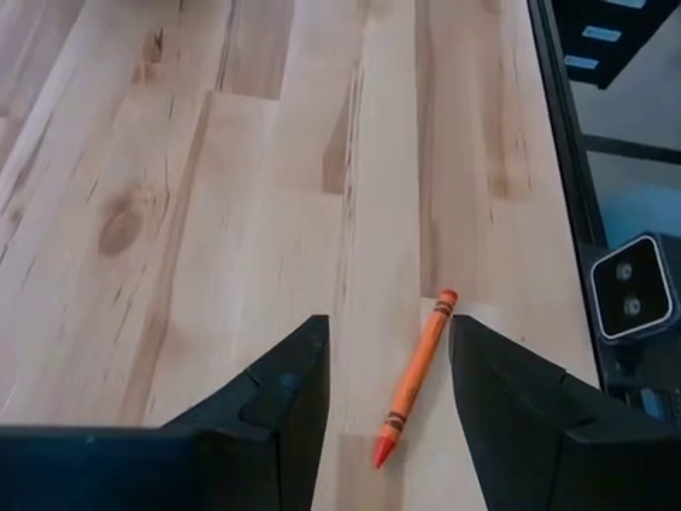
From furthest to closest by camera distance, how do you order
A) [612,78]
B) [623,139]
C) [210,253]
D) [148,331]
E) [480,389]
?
[623,139] > [612,78] > [210,253] > [148,331] > [480,389]

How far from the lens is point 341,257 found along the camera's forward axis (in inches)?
9.59

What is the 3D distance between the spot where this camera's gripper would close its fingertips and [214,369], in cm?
12.6

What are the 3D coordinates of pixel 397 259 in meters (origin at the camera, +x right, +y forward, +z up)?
(0.031, 0.248, -0.002)

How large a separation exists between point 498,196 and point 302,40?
0.168 m

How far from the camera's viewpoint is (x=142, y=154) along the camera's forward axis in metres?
0.255

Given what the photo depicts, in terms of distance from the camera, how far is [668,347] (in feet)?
0.670

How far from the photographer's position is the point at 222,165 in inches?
10.18

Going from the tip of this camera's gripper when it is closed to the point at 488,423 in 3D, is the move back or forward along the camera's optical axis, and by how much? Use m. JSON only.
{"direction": "back", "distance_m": 0.028}

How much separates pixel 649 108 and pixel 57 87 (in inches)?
76.83

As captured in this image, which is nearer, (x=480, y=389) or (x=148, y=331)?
(x=480, y=389)

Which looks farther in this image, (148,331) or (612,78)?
(612,78)

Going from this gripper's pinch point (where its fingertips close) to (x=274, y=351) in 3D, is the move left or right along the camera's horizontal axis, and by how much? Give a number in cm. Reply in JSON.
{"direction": "left", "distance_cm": 2.5}

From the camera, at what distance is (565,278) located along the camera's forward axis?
25.7 cm

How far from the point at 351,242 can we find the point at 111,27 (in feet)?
0.683

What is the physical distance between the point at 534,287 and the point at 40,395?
0.800 feet

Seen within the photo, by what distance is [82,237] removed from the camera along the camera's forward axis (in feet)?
0.750

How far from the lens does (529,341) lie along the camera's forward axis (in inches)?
9.32

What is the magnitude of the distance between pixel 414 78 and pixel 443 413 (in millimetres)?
218

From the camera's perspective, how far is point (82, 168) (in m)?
0.246

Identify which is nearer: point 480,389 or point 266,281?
point 480,389

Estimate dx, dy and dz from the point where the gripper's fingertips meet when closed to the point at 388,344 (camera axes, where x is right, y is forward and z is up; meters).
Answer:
(0.010, 0.116, -0.024)

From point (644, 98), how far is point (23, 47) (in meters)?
1.980

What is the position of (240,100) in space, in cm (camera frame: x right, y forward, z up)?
(-6.1, 28.2, 9.4)

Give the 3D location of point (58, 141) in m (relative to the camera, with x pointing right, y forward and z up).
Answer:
(-0.152, 0.251, 0.062)

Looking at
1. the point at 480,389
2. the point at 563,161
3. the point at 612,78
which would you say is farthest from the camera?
the point at 612,78

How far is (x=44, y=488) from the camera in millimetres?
35
